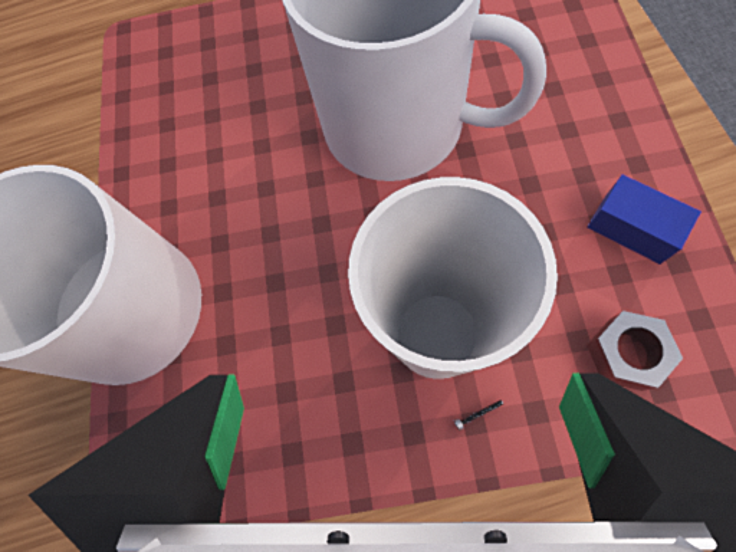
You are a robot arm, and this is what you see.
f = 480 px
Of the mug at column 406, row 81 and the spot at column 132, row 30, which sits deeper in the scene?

The spot at column 132, row 30

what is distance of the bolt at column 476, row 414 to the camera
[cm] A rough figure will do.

23 centimetres

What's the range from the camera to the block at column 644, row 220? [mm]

235 millimetres

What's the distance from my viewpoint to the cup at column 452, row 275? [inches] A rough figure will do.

9 inches

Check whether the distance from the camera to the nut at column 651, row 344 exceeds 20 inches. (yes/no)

No

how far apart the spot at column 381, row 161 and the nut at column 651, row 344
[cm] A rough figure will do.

16 centimetres

